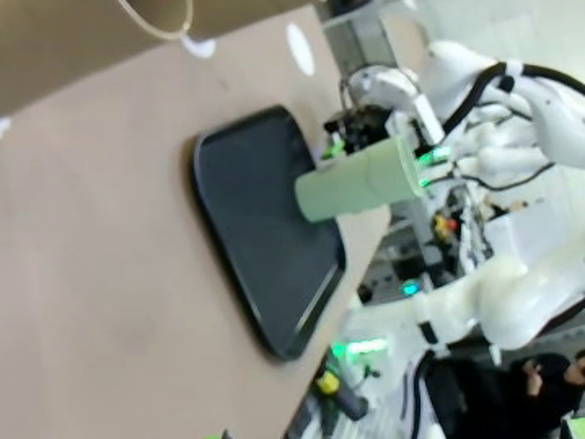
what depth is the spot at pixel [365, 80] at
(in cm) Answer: 90.8
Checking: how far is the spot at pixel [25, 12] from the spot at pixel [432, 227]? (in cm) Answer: 252.5
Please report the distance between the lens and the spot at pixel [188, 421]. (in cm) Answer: 46.6
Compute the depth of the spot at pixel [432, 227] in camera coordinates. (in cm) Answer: 267.1
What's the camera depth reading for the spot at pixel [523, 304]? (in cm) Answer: 100.1
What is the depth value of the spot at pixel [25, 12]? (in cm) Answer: 27.3
